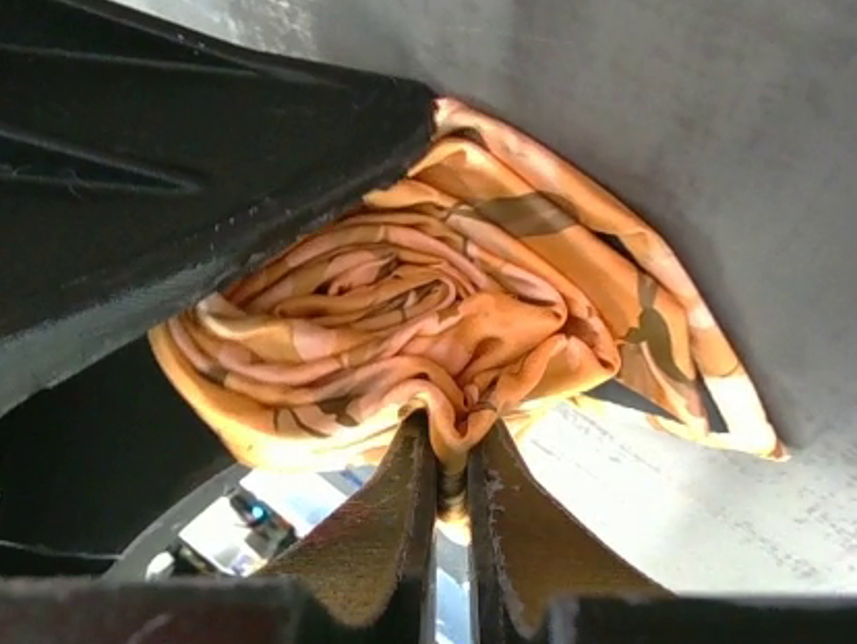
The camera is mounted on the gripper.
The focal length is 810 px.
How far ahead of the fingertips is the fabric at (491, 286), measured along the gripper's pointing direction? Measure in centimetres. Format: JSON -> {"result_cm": 0.8}
